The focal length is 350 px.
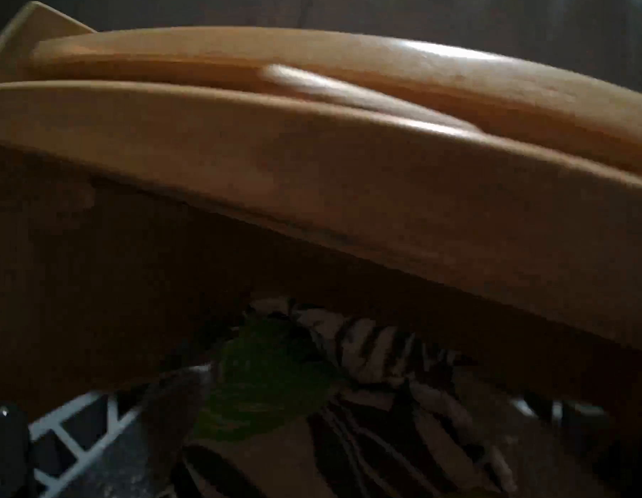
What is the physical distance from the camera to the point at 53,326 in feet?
0.61

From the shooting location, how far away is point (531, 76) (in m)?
0.07

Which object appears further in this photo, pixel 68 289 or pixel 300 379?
pixel 300 379

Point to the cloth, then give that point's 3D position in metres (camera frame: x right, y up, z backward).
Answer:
(378,390), at (0.035, -0.087, -0.205)

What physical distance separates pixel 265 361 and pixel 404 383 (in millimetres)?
118

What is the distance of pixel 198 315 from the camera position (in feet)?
0.96

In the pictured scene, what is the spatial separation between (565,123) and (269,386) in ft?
0.71

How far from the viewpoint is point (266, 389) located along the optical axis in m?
0.22

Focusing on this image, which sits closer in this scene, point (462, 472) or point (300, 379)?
point (462, 472)

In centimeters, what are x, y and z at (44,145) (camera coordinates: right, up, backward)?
(-7.9, 3.0, -9.1)

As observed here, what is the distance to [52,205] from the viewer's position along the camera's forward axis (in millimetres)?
176

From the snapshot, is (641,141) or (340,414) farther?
(340,414)

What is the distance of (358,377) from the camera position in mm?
221

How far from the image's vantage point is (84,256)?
0.657ft

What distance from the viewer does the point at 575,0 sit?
2.473ft

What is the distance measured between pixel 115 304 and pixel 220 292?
0.318ft

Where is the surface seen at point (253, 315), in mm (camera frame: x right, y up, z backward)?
(-59, -56, -296)

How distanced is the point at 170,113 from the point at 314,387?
0.20m
